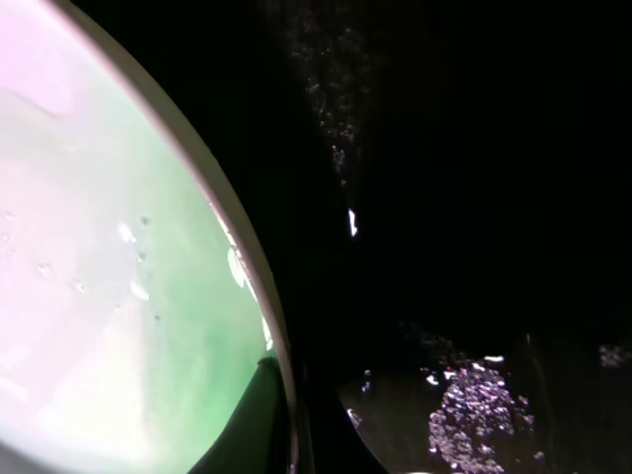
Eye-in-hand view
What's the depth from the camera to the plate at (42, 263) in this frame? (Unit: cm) About 11.9 cm.
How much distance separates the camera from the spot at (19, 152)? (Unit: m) About 0.106 m.
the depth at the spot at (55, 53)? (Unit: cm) About 9.1 cm.
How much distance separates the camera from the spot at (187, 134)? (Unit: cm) About 9.0 cm.
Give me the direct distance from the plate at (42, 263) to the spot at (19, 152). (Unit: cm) About 3.3 cm.
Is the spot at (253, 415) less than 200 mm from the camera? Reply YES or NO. YES.
